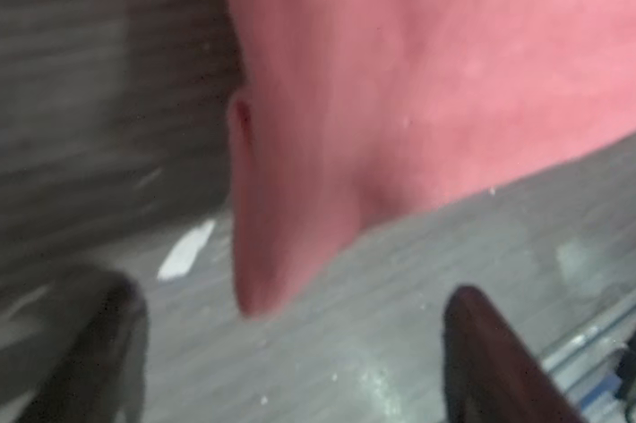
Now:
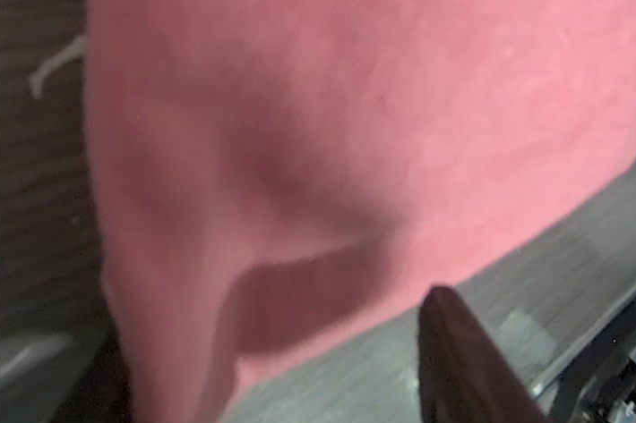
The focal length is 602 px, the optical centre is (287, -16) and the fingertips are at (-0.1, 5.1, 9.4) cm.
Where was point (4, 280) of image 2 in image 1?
[143, 95]
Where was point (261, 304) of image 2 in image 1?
[379, 145]
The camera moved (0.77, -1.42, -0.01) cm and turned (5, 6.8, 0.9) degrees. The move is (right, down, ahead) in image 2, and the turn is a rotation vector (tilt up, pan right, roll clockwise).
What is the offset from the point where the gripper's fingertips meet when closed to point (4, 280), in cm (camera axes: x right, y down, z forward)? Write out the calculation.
Same point in image 1: (143, 95)
Lens distortion: small
With the camera's turn undone = (143, 95) rotated by (-5, -6.8, -0.9) degrees = (63, 159)
Parallax in y = 159 − 280 = -121 px
Pixels from centre = 159 − (-16) = 175 px
Depth = (focal length × move down − pixels from centre × move ahead) ÷ parallax = (602 × (-1.42) − 175 × (-0.01)) ÷ (-121) = (-854.84 − (-1.75)) ÷ (-121) = -853.09 ÷ (-121) = 7.1 cm
Right of the camera ≈ -3.3 cm
Down from the camera ≈ 3.3 cm
From the fingertips = (right, down, depth) − fingertips = (-3.3, 3.3, 7.1) − (-0.1, 5.1, 9.4) = (-3.2, -1.8, -2.3) cm
Would the fingertips close on that exact spot? no
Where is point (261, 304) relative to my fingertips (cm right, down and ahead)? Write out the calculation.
Same point in image 1: (379, 145)
Lens distortion: small, but non-square pixels can throw off triangulation
Estimated depth ≈ 9.8 cm
Right of the camera ≈ -0.4 cm
Down from the camera ≈ 4.9 cm
From the fingertips = (right, down, depth) − fingertips = (-0.4, 4.9, 9.8) − (-0.1, 5.1, 9.4) = (-0.3, -0.2, 0.4) cm
Would the fingertips close on that exact spot? yes
